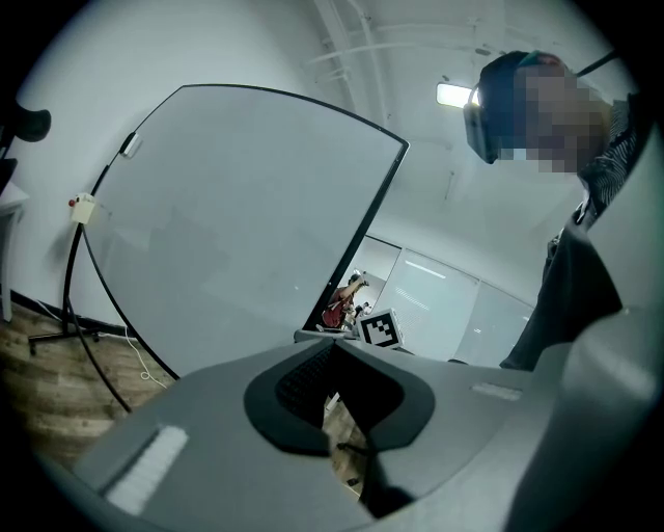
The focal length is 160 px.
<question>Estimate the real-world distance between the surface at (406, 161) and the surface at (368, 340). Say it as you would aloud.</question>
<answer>Three hundred forty-nine centimetres.</answer>
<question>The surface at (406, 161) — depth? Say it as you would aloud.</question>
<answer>Two hundred sixty centimetres.</answer>
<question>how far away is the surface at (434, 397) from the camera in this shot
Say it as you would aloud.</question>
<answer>Five centimetres.</answer>
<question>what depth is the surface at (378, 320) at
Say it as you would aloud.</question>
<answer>Twenty-five centimetres.</answer>
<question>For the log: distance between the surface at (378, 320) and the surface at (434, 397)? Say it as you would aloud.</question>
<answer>Twenty centimetres.</answer>
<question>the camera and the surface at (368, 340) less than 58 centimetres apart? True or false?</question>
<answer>True.</answer>
